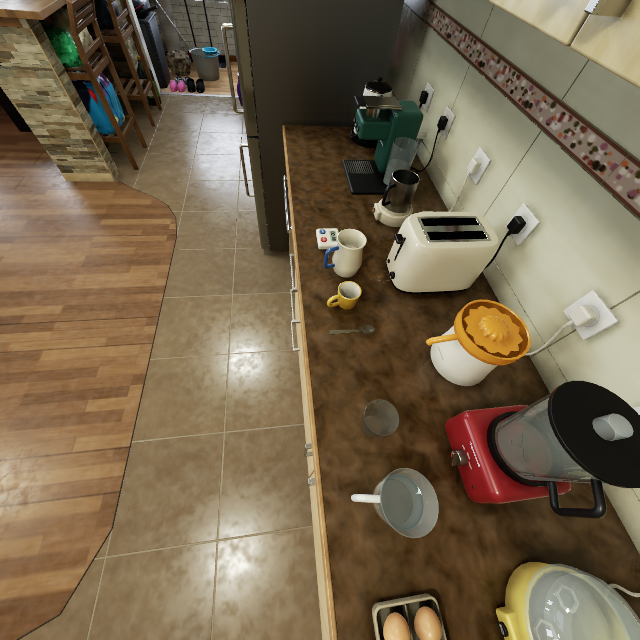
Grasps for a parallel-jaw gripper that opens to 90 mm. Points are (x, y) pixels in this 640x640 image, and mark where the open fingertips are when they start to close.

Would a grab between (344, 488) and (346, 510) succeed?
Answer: No

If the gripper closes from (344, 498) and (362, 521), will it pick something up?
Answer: No

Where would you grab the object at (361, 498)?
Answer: [[364, 488], [366, 509]]

